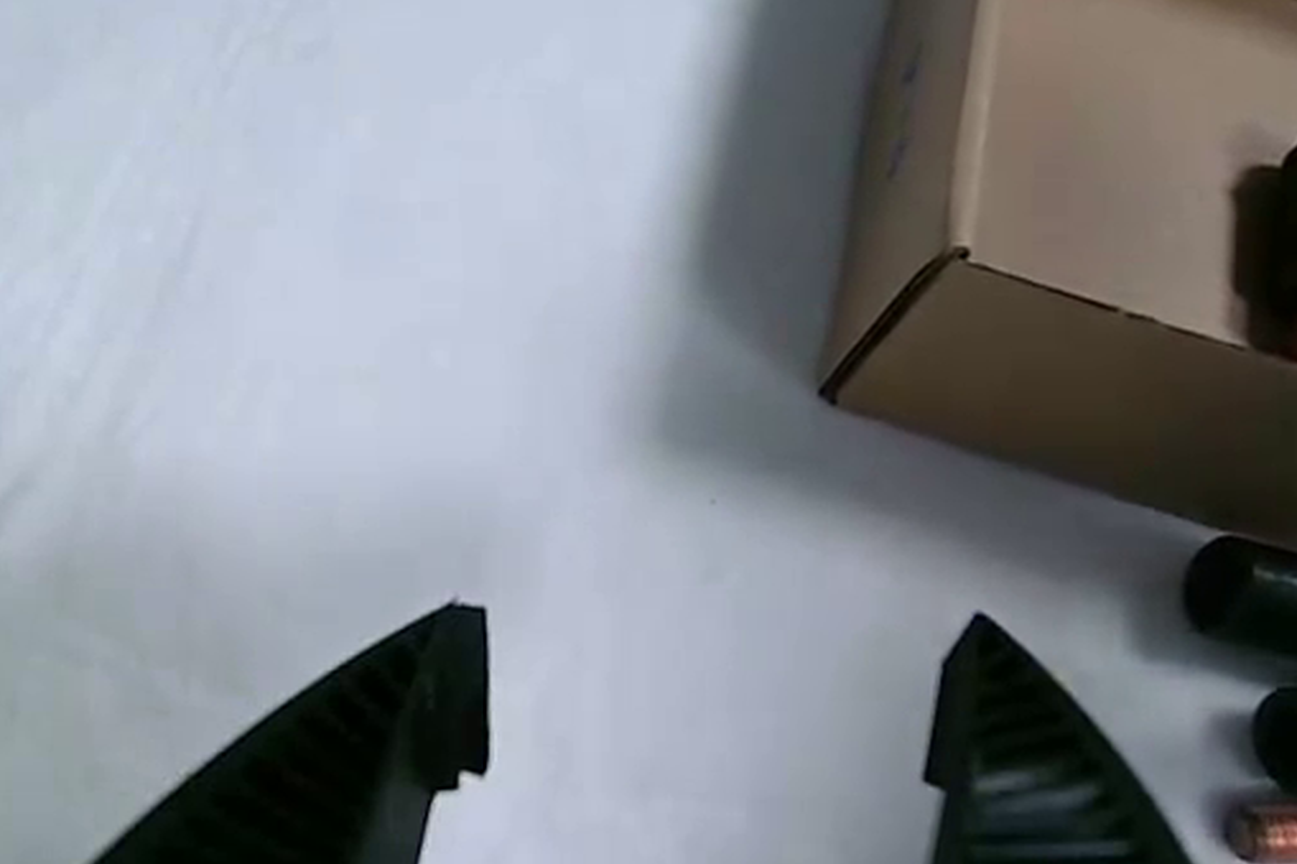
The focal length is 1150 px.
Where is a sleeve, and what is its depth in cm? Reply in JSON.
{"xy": [1267, 597], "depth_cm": 20.3}
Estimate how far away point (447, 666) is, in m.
0.120
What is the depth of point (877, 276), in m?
0.208
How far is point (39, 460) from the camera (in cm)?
19.5
